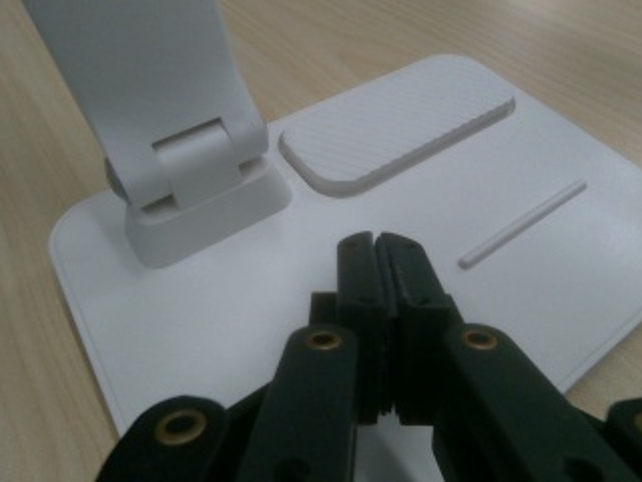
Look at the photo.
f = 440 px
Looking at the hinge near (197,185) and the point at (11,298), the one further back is the point at (11,298).
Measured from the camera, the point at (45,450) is 11 centimeters away.
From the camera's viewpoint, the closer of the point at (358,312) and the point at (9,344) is the point at (358,312).
